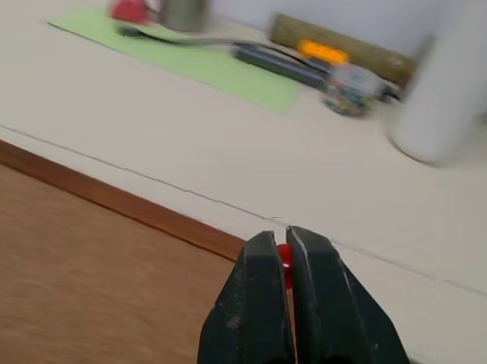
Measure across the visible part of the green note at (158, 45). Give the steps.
Actual size ~ 30.5 cm
Endpoints: (71, 12), (295, 98)
Size in the image = sqrt((295 - 71)**2 + (98 - 12)**2) = 240 px
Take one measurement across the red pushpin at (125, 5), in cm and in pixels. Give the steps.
Actual size ~ 4.4 cm
Endpoints: (112, 4), (147, 8)
Size in the image = sqrt((147 - 112)**2 + (8 - 4)**2) = 35 px
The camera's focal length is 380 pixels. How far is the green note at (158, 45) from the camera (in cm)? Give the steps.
Depth = focal length * actual size / size in the image = 380 * 30.5 / 240 = 48.3 cm
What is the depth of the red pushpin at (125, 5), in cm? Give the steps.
Depth = focal length * actual size / size in the image = 380 * 4.4 / 35 = 47.8 cm
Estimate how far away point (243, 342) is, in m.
0.06
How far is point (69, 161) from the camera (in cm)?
27.4
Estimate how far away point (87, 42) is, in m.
0.43
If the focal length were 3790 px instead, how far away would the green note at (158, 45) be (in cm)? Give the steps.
Depth = focal length * actual size / size in the image = 3790 * 30.5 / 240 = 481.6 cm
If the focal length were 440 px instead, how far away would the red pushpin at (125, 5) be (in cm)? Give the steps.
Depth = focal length * actual size / size in the image = 440 * 4.4 / 35 = 55.3 cm
